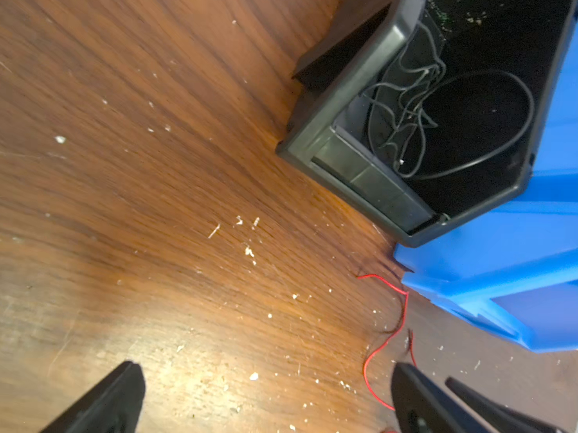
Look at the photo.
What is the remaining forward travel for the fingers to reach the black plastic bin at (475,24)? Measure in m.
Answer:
Something like 0.178 metres.
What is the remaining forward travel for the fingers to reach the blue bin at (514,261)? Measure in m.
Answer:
Something like 0.054 metres.
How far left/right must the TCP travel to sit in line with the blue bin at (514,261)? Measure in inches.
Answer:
Just about 5.3 inches right.
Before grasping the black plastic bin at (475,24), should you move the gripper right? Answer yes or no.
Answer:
Yes
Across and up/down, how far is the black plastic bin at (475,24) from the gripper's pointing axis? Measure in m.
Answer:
It's 0.160 metres right and 0.121 metres up.
